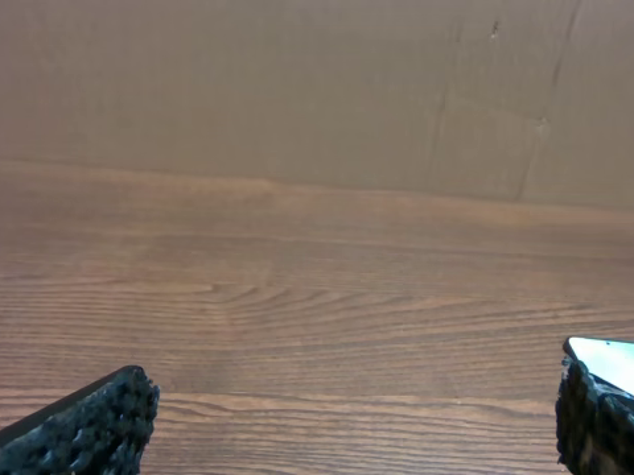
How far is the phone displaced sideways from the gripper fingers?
right 21.8 cm

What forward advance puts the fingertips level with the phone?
20.3 cm

